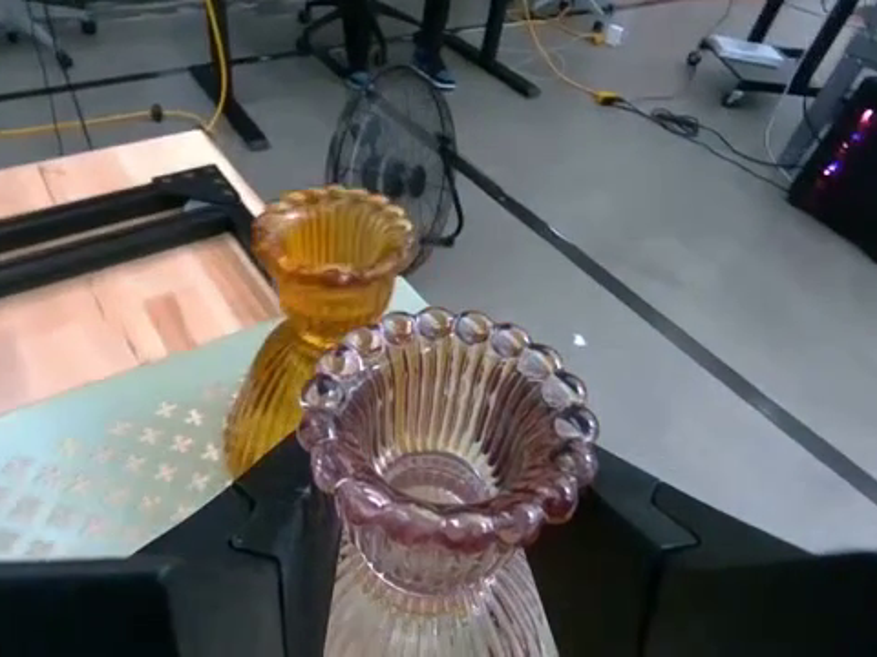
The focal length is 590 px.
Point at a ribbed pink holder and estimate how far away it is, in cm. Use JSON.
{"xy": [443, 455], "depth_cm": 9.7}
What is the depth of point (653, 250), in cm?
198.7
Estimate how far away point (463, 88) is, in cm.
277.6
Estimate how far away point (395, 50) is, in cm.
290.4
